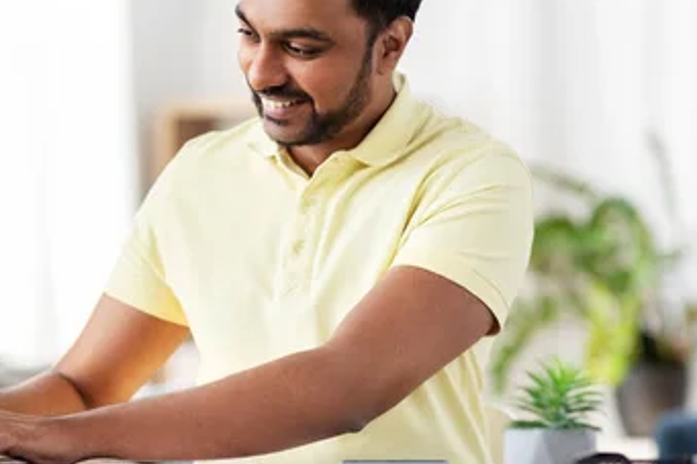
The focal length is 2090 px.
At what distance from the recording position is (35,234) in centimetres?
565

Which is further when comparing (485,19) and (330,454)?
(485,19)

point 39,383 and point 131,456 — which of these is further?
point 39,383

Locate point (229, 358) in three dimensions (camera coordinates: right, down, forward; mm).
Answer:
(-142, 152, 2513)

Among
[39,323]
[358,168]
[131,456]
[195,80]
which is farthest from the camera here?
[195,80]

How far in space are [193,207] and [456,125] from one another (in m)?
0.34

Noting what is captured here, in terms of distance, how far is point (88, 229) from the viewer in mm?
5906

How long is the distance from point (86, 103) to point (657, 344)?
1815 mm

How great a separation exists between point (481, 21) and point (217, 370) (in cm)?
415

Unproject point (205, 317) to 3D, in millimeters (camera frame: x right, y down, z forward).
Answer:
(-174, 104, 2542)

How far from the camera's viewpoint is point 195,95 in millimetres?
6816

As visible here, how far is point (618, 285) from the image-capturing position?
20.3ft

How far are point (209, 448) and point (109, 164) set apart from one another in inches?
158

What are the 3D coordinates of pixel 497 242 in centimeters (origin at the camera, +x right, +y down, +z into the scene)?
(17, 1, 235)

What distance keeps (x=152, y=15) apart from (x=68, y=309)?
50.9 inches

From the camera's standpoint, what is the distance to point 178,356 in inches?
246

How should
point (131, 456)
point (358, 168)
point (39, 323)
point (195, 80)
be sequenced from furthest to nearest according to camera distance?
point (195, 80) > point (39, 323) > point (358, 168) > point (131, 456)

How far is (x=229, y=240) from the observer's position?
256 centimetres

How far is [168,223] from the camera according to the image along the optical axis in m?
2.61

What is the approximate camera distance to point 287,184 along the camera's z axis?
256 centimetres

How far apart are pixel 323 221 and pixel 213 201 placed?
168 millimetres

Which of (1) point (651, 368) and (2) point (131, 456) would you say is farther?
(1) point (651, 368)

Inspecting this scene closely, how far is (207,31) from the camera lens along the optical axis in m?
6.83
